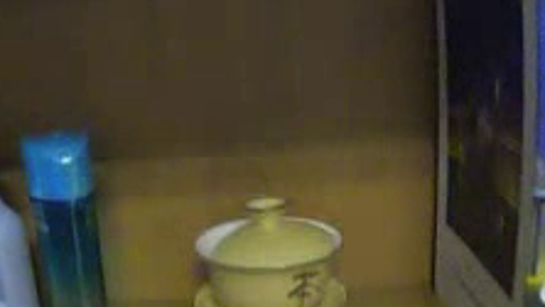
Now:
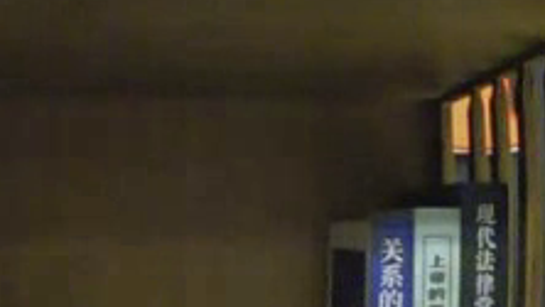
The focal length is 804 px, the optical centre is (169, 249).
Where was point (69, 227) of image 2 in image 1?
out of view
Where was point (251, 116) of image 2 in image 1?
out of view
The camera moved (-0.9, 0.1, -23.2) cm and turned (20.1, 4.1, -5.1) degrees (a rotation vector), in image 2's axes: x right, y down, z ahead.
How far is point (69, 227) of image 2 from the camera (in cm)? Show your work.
Match in image 1: out of view, so can't triangulate
Estimated depth ≈ 74.3 cm
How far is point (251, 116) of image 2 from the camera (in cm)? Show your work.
Match in image 1: out of view, so can't triangulate
Estimated depth ≈ 74.7 cm
